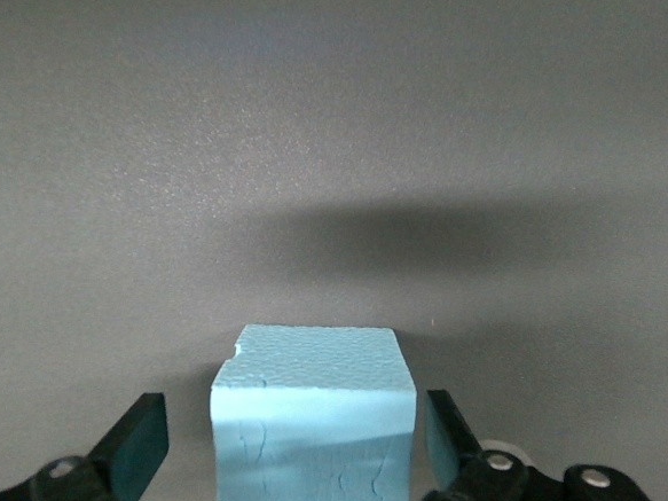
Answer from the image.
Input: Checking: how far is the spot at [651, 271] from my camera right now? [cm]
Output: About 16.9 cm from the camera.
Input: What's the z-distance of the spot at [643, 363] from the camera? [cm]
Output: That's 17.4 cm.
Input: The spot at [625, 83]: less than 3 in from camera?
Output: Nope
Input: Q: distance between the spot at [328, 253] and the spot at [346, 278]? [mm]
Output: Just about 12 mm.
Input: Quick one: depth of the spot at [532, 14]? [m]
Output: I'd estimate 0.158 m.
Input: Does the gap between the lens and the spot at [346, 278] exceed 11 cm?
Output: Yep
